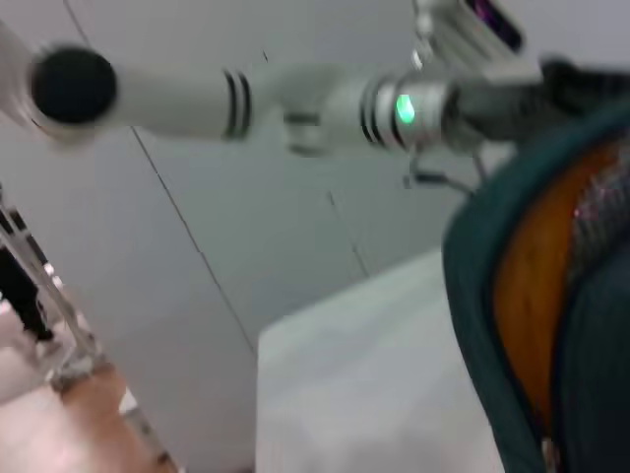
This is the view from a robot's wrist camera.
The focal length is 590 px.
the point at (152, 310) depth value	154 centimetres
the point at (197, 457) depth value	168 centimetres
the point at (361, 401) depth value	50 centimetres
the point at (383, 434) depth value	45 centimetres
